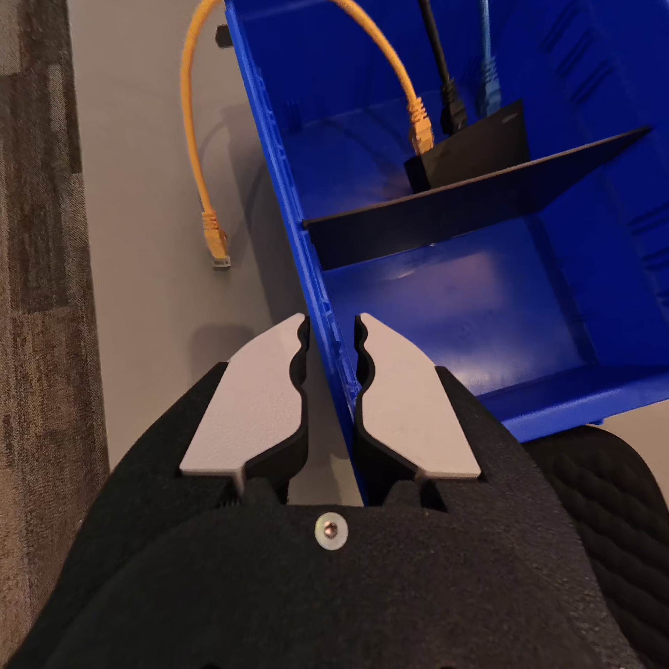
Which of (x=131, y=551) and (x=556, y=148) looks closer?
(x=131, y=551)

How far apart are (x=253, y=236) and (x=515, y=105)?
0.209m

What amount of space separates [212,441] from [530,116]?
11.76 inches

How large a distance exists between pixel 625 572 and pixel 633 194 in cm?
23.5

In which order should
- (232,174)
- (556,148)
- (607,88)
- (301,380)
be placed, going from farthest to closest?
1. (232,174)
2. (556,148)
3. (607,88)
4. (301,380)

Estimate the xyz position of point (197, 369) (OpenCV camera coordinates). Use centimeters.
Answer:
(-10.7, 2.7, 21.9)

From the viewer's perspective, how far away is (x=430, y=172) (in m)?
0.194

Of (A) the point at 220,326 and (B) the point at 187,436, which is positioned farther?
(A) the point at 220,326

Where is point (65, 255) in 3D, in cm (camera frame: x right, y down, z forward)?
(-96.9, -28.6, 101.2)

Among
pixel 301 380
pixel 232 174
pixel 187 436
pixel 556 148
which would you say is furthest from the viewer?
pixel 232 174

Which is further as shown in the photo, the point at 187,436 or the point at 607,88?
the point at 607,88

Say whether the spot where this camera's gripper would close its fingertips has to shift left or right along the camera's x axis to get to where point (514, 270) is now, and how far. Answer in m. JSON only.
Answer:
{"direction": "right", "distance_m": 0.145}

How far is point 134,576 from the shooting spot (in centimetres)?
4.4

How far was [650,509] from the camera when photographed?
7.18 inches

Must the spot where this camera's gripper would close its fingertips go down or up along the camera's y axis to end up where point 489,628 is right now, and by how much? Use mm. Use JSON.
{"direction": "down", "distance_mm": 49}

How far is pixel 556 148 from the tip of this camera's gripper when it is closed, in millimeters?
212

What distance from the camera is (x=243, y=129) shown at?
0.246m

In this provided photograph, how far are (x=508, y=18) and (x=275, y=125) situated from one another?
7.68 inches

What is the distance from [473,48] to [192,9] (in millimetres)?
258

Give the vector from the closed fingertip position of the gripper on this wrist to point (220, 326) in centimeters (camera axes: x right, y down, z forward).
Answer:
(-9.0, 0.2, 7.9)

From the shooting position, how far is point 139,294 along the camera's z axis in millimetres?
228

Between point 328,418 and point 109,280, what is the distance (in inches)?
8.27

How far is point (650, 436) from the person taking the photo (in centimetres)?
20.7

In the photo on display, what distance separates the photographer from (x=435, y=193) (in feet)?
0.497

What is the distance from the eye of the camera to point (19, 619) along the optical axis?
0.860 m

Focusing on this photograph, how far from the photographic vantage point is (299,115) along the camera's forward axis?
0.755 feet

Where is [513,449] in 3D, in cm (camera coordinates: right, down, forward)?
(4.4, 2.8, 6.8)
